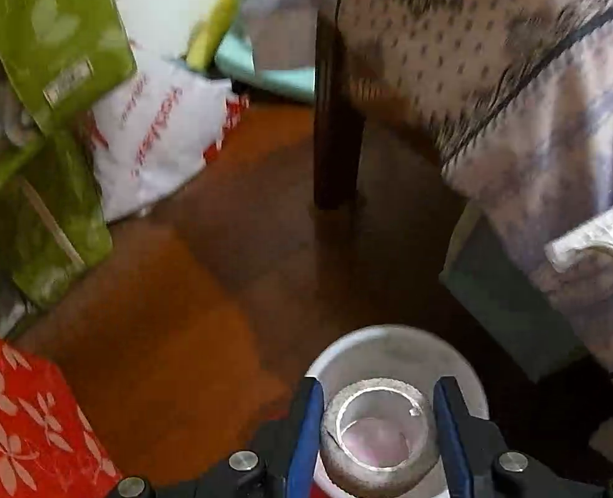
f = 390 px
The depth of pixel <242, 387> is 522 mm.
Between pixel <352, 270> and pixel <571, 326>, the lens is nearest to pixel <571, 326>.
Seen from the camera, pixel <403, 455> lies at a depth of 96 mm.
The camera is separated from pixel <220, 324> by 573 mm.
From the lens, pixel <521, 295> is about 446 mm away.
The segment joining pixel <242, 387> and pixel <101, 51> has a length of 469 mm.
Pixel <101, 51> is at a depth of 332 mm.
